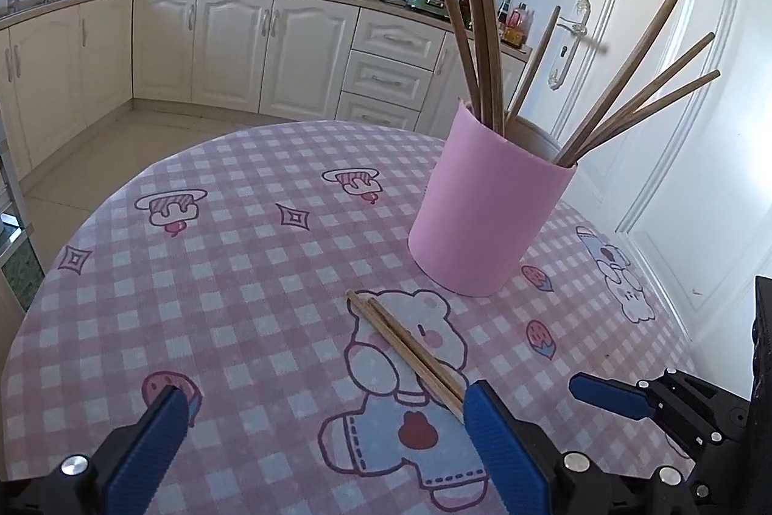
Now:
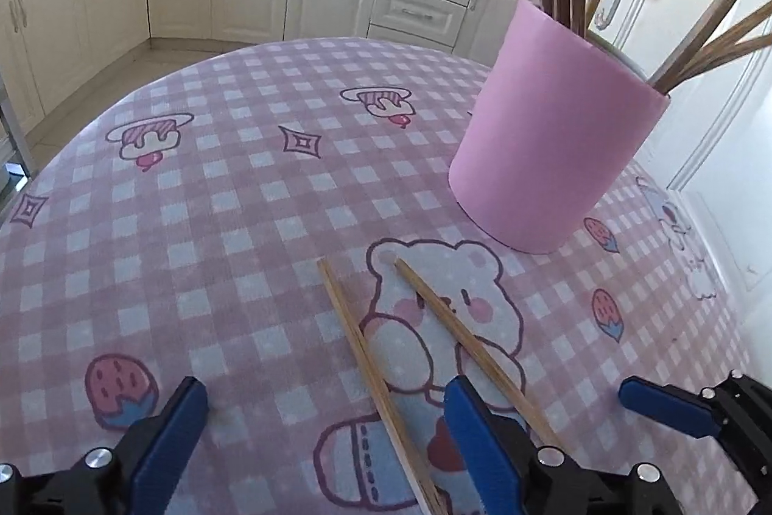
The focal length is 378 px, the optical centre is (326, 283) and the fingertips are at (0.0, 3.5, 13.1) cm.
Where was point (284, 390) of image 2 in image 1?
[294, 394]
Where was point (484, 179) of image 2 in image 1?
[434, 244]
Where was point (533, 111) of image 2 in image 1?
[466, 193]
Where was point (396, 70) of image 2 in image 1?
[366, 152]
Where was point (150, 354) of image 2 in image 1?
[194, 371]
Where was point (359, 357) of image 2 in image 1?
[345, 371]
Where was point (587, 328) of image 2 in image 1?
[522, 350]
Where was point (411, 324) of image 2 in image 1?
[382, 349]
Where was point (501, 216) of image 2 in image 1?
[448, 271]
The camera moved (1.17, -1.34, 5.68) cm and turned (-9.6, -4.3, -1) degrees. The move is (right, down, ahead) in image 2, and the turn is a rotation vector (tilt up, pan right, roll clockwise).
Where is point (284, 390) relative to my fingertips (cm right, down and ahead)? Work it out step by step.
In image 1: (294, 394)
Lens distortion: small
Corrected for the turn = (294, 394) rotated by (9.6, 4.3, 1) degrees = (322, 327)
Parallax in y = 327 − 390 = -63 px
Pixels from centre = 327 − 283 = 44 px
Depth = (focal length × move down − pixels from centre × move ahead) ÷ parallax = (378 × (-1.34) − 44 × 5.68) ÷ (-63) = (-506.52 − 249.92) ÷ (-63) = -756.44 ÷ (-63) = 12.0 cm
Right of the camera = (x − centre x) × depth ÷ focal length = (284 − 326) × 12.0 ÷ 378 = -1.3 cm
Down from the camera = (y − centre y) × depth ÷ focal length = (390 − 283) × 12.0 ÷ 378 = 3.4 cm
From the fingertips = (right, down, depth) − fingertips = (-1.3, 3.4, 12.0) − (0.0, 3.5, 13.1) = (-1.3, -0.1, -1.1) cm
Between the fingers? yes
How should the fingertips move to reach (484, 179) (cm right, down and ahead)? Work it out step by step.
In image 1: (434, 244)
Lens distortion: too large to triangulate
Depth ≈ 16.3 cm
Right of the camera ≈ 7.5 cm
Down from the camera ≈ -4.9 cm
From the fingertips = (right, down, depth) − fingertips = (7.5, -4.9, 16.3) − (0.0, 3.5, 13.1) = (7.5, -8.4, 3.2) cm
Between the fingers? no
